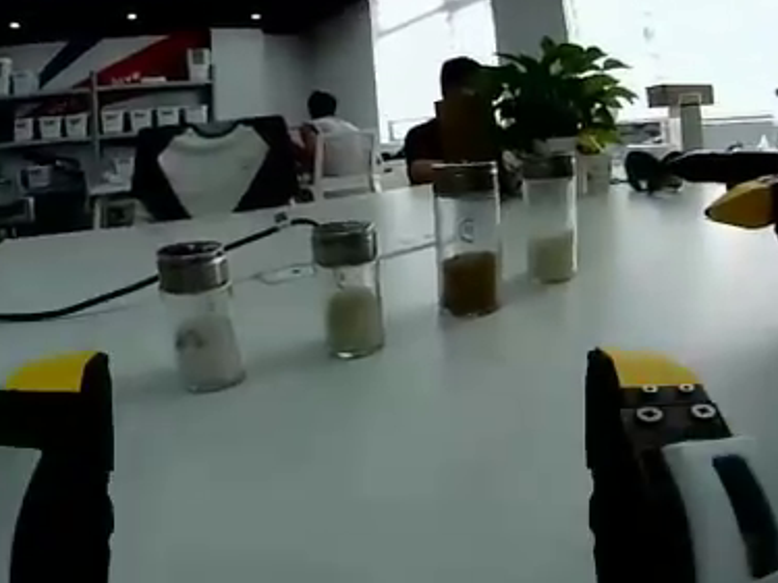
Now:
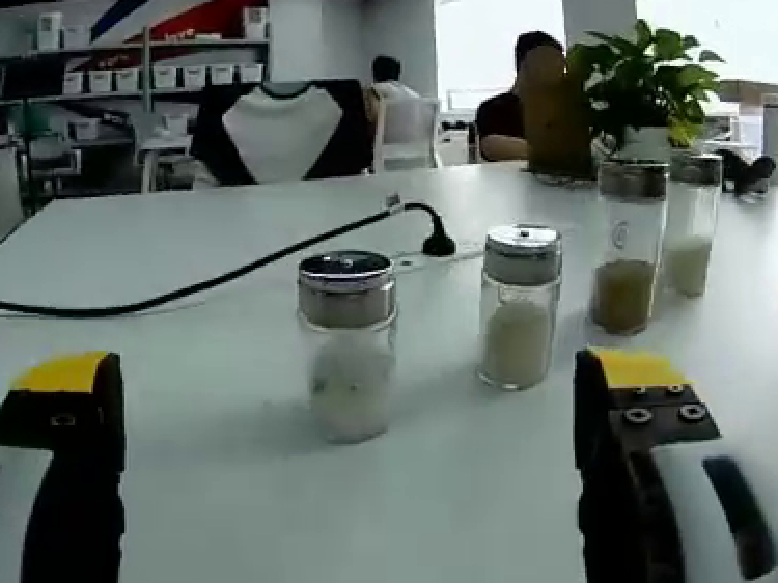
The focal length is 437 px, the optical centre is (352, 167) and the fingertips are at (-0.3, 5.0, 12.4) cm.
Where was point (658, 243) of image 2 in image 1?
[506, 235]
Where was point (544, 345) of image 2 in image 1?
[374, 319]
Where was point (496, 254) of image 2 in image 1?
[320, 242]
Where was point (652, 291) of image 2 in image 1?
[497, 278]
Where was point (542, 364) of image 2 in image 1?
[374, 335]
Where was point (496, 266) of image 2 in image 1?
[322, 254]
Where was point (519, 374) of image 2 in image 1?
[357, 344]
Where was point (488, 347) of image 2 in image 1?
[329, 324]
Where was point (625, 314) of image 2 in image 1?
[467, 298]
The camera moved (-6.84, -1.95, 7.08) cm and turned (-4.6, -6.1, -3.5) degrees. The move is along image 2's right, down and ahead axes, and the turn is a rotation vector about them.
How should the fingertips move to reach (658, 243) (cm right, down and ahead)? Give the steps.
Match in image 1: (506, 235)
Lens distortion: too large to triangulate
Depth ≈ 24.9 cm
Right of the camera ≈ 21.5 cm
Down from the camera ≈ 5.4 cm
Offset = (right, down, depth) - fingertips = (21.5, 5.4, 24.9) - (-0.3, 5.0, 12.4) = (21.8, 0.4, 12.5) cm
If I closed now, would that point be between the fingertips? no
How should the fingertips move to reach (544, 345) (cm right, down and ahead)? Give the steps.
Match in image 1: (374, 319)
Lens distortion: too large to triangulate
Depth ≈ 21.6 cm
Right of the camera ≈ 10.9 cm
Down from the camera ≈ 10.1 cm
Offset = (right, down, depth) - fingertips = (10.9, 10.1, 21.6) - (-0.3, 5.0, 12.4) = (11.2, 5.1, 9.2) cm
If I closed now, would that point be between the fingertips? no
